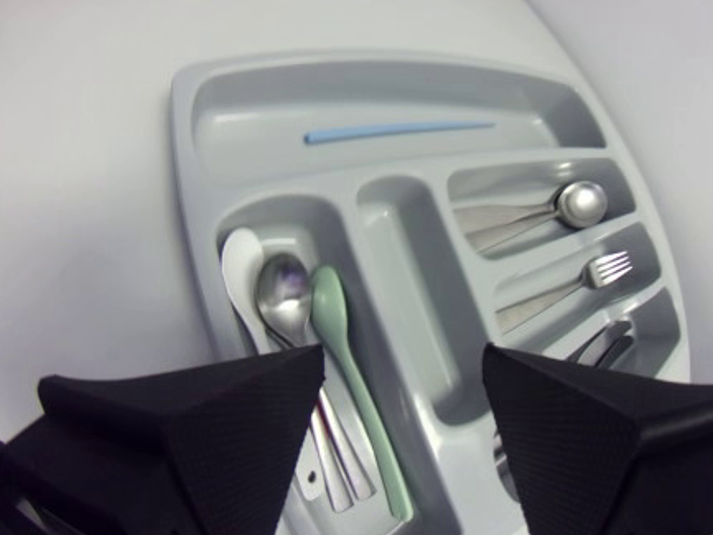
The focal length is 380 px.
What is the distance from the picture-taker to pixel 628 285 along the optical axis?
262mm

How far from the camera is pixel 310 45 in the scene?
9.48 inches

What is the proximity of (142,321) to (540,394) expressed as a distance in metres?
0.161

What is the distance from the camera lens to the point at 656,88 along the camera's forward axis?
0.379 metres

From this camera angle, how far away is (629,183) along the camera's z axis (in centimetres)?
26.2

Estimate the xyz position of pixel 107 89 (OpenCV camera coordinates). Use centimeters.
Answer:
(-15.5, -10.3, 17.1)

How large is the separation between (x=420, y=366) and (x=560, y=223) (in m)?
0.192

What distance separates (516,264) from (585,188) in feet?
0.427

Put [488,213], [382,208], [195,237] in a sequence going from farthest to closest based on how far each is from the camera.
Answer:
[488,213]
[382,208]
[195,237]

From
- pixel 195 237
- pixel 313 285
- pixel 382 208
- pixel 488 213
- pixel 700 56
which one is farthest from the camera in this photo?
pixel 700 56

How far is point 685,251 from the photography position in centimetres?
42.1

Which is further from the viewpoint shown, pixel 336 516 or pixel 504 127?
pixel 504 127

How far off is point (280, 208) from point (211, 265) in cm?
4.0

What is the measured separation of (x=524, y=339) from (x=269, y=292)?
16.7 cm

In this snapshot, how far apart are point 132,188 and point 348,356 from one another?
0.453 feet

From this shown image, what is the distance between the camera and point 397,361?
0.509ft

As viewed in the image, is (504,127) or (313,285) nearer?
(313,285)

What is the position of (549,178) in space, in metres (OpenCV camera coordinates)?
(0.155, -0.073, 0.270)

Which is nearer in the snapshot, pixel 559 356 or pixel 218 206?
pixel 218 206

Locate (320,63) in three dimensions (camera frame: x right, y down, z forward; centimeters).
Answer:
(-2.4, -11.5, 19.0)

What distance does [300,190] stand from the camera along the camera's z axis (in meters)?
0.158

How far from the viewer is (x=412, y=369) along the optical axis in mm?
155

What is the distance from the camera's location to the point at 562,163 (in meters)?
0.248
